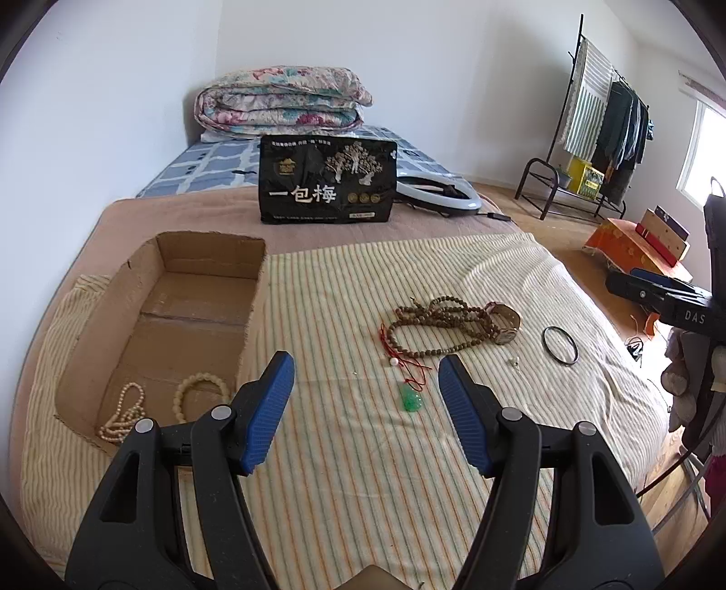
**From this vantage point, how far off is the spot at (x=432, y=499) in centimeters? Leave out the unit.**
17.8

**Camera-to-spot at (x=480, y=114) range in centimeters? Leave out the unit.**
157.2

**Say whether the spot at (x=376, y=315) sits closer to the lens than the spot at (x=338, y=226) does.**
Yes

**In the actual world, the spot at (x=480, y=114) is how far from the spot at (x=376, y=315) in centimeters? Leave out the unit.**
193.3

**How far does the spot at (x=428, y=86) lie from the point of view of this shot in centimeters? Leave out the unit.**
139.4

